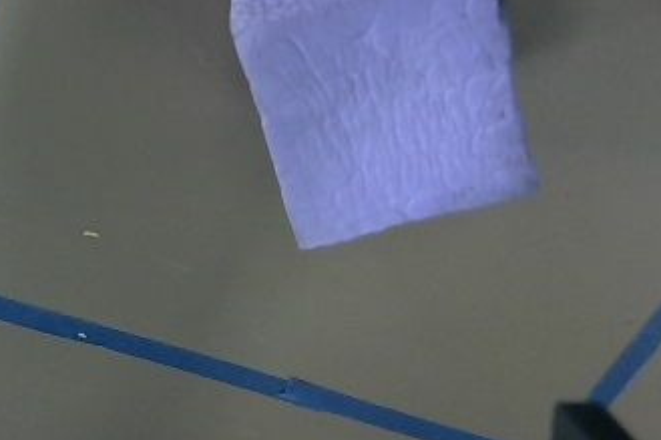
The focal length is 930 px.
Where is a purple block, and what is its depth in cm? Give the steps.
Pixel: (368, 25)
Endpoints: (253, 90), (504, 26)
Apparent size = sqrt((504 - 253)^2 + (90 - 26)^2) = 259 px
True size: about 5.3 cm
Distance = focal length * true size / apparent size = 930 * 5.3 / 259 = 19.0 cm
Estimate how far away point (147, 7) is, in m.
0.257
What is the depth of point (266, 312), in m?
0.308
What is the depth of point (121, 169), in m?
0.283
